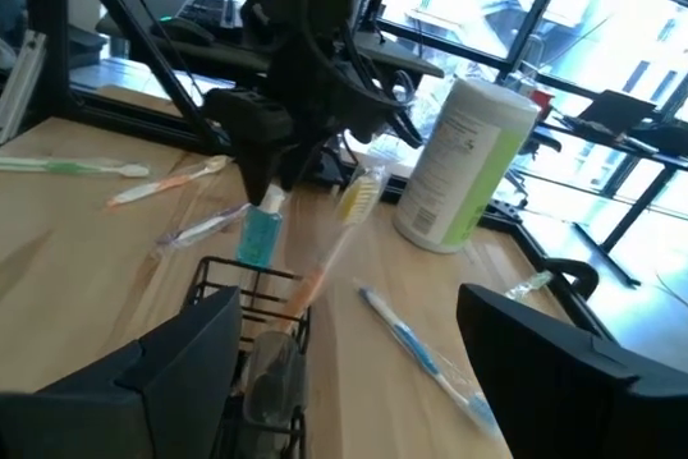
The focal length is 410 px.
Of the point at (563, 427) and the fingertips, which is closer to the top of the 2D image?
the fingertips

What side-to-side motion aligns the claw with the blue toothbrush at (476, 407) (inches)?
right: 4.8

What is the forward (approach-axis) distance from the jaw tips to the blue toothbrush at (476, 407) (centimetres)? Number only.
17.2

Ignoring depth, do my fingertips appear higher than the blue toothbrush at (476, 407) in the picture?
yes

